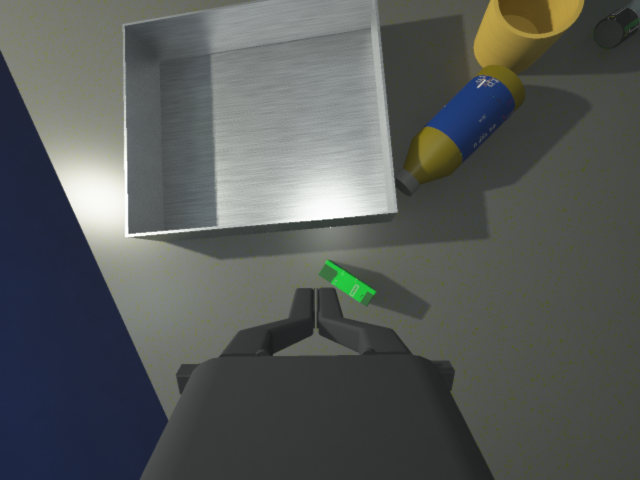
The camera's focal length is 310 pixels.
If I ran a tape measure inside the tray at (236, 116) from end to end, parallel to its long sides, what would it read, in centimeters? 28.3 cm
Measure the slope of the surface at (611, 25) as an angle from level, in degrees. 90 deg
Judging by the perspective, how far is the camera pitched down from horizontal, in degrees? 81 deg
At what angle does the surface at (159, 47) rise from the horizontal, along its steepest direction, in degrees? 90 deg
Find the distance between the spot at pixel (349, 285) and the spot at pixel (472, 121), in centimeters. 20.6 cm
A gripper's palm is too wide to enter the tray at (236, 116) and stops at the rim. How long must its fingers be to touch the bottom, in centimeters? 6.4 cm
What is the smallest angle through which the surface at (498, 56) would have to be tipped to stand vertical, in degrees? 4 deg
